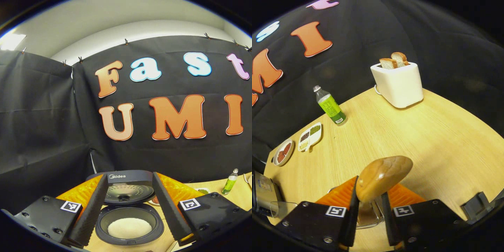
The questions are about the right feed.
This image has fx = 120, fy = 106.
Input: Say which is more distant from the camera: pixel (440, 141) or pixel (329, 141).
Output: pixel (329, 141)
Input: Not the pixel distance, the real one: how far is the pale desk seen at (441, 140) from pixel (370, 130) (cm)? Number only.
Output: 23.4
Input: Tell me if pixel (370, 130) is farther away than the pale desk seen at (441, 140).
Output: yes
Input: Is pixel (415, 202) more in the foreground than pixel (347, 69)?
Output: yes
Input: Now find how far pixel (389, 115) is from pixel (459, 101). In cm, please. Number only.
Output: 56.2
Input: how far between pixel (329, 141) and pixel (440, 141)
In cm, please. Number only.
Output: 39.6
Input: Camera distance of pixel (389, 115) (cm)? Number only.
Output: 41.6
